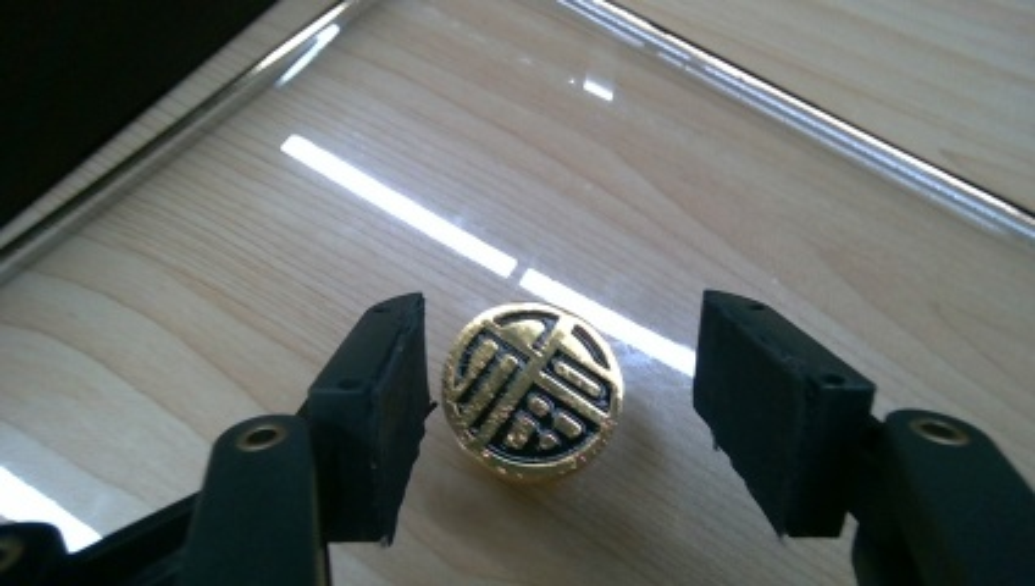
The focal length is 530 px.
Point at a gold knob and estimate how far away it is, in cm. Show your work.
Position in the image: (530, 374)
Edge pixels: (532, 303), (532, 479)
Span in pixels = 479 - 303 = 176 px
Physical span ≈ 3.5 cm
Depth = focal length · physical span / span in pixels = 530 · 3.5 / 176 = 10.5 cm
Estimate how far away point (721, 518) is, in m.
0.115
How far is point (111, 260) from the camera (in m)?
0.135
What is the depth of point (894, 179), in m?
0.156
